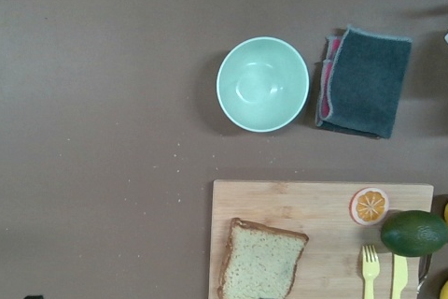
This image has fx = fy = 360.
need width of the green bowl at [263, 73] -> Approx. 4.7 inches.
